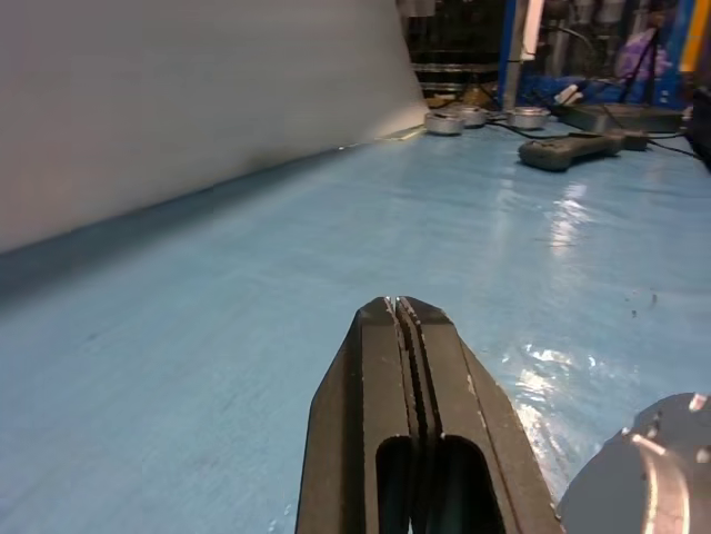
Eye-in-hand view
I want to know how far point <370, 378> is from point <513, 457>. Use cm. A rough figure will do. 2cm
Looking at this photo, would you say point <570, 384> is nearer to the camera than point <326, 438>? No
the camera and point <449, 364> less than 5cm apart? No
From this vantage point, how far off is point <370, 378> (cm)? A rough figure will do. 7cm
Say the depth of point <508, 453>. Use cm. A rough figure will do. 6cm
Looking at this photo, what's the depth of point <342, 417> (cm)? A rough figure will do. 7cm
